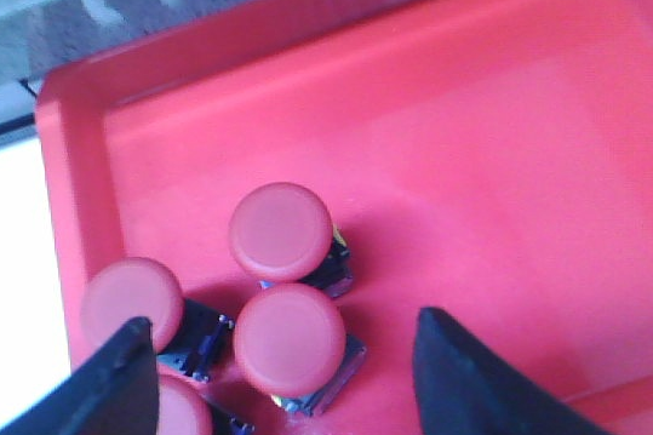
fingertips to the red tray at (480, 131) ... 21 cm.
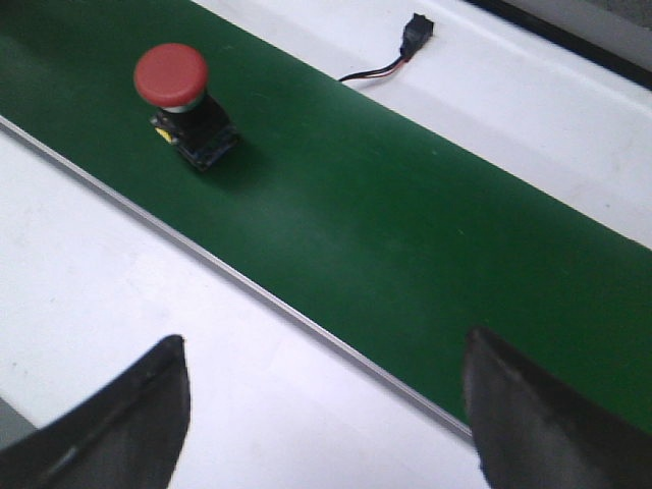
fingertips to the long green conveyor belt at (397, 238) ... 19 cm.
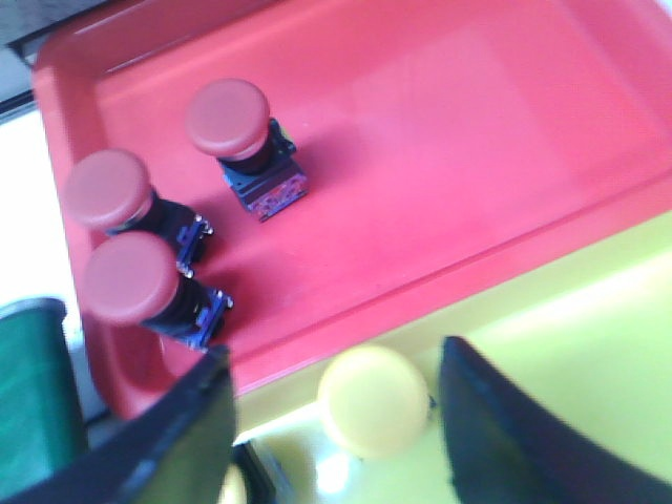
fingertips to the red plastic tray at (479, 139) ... 21 cm.
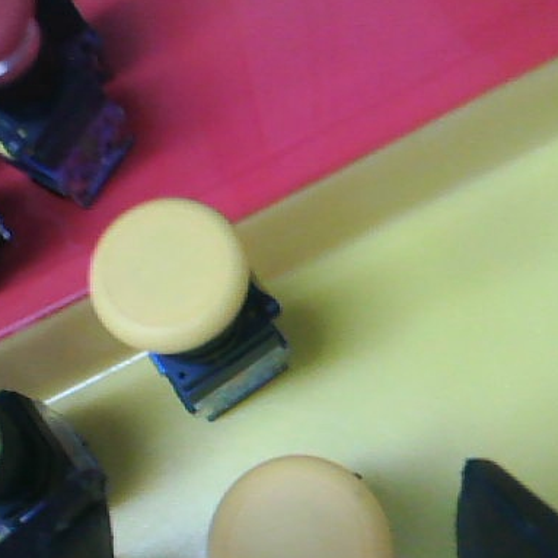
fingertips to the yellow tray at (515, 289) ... 15 cm.
